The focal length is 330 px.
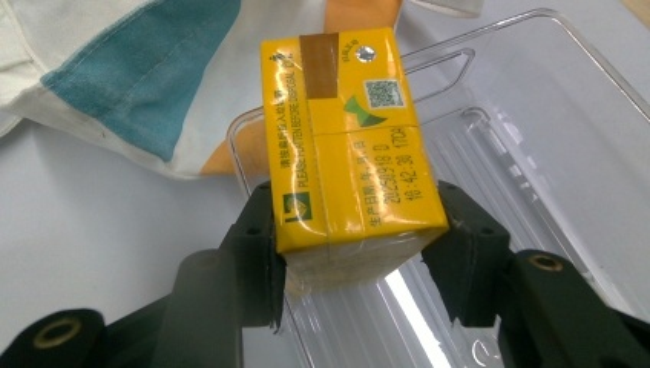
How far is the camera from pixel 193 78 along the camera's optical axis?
17.2 cm

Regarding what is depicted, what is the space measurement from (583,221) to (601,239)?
14 mm

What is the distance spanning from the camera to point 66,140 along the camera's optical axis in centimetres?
21.6

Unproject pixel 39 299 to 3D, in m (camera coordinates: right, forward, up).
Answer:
(-0.159, 0.185, -0.064)

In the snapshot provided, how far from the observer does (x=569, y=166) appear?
8.20 inches

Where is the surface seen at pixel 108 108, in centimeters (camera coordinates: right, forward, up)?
(-9.3, 14.2, 3.3)

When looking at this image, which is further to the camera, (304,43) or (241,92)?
(241,92)

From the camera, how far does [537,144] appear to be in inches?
8.39

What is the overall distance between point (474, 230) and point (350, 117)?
0.04 m

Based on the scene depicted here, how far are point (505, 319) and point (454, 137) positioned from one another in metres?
0.16

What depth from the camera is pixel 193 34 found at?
0.507ft

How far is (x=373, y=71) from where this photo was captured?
0.298ft

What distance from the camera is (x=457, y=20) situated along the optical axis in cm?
24.6

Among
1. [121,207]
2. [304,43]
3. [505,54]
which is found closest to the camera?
[304,43]

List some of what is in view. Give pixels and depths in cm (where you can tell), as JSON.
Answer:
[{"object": "clear tray", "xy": [552, 144]}, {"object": "yellow carton", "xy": [348, 144], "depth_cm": 8.4}]

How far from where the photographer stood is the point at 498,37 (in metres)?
0.24

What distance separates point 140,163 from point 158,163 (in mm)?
11

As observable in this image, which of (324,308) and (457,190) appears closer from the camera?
(457,190)
